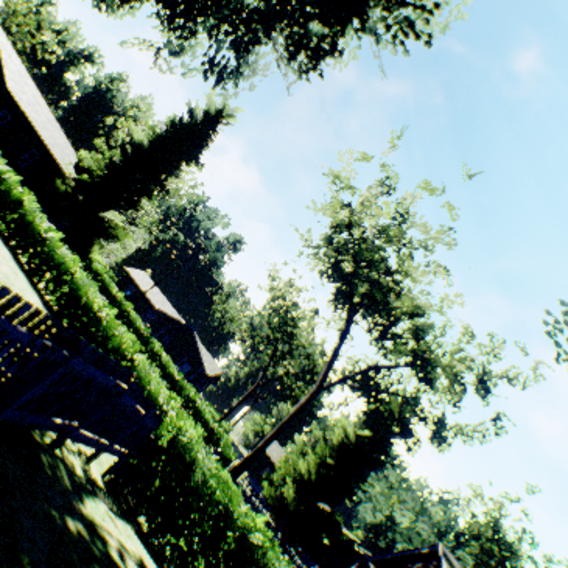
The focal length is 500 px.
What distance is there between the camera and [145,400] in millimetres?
8839

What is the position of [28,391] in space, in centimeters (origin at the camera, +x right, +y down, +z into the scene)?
(-248, 104, 471)

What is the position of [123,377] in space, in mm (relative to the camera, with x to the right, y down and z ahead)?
(-2238, 1275, 6892)

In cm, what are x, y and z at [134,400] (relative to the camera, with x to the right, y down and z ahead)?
(-249, 190, 829)

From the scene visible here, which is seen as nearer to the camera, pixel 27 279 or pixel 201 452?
pixel 201 452

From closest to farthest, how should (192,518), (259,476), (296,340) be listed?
(192,518)
(296,340)
(259,476)

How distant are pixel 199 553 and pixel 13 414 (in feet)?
27.3

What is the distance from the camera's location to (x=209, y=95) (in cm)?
4161

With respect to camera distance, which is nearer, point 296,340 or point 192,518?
point 192,518

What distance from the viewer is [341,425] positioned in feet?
141

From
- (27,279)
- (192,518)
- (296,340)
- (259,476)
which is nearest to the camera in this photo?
(192,518)

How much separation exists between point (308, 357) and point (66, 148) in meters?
38.2

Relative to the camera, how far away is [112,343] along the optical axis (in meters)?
19.2

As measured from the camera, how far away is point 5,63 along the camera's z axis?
28.8m

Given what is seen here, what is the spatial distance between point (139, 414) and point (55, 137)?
1424 inches

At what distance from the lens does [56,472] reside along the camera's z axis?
19.5ft

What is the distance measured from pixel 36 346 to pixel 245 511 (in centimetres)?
848

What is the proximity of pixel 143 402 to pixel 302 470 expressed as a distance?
3476 cm

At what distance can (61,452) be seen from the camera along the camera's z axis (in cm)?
825

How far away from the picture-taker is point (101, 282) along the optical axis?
45865mm

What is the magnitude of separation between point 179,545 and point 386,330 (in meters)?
18.8

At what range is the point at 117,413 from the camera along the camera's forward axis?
8148 mm

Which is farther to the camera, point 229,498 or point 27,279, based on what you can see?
point 27,279
